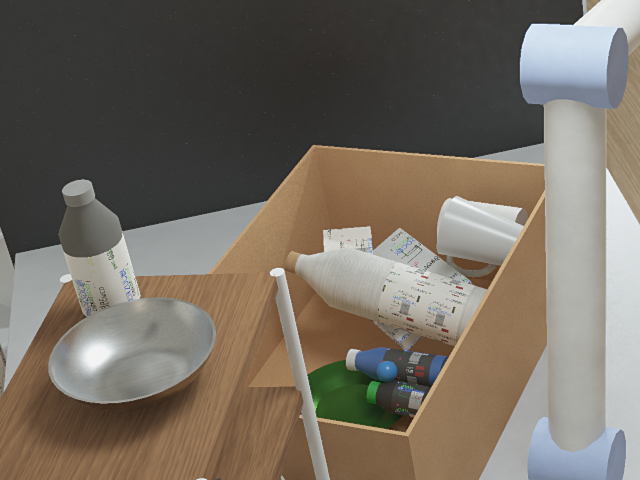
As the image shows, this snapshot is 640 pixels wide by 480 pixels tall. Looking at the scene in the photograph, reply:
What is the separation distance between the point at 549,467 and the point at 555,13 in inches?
40.10

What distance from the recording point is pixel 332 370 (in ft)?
7.219

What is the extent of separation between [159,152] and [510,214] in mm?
706

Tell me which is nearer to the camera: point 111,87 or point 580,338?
point 580,338

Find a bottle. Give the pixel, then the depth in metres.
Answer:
(403, 361), 2.111 metres

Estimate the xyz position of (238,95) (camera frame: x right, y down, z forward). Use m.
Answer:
(-0.137, -0.243, 2.554)

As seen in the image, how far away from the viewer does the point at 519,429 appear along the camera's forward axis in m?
2.057

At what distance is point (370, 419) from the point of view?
6.934ft

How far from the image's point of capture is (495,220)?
2.094 metres

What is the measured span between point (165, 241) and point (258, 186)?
0.189m

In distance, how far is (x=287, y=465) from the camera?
1864mm

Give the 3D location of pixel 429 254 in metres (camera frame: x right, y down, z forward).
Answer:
(0.159, 0.021, 2.210)

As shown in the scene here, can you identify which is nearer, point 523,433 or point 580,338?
point 580,338

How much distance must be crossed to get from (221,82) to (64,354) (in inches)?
44.18

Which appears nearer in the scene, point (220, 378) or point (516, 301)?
point (220, 378)

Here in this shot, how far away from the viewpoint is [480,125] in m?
2.641

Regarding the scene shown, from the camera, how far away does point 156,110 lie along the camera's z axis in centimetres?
255.0

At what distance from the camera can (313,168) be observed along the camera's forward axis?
7.708ft
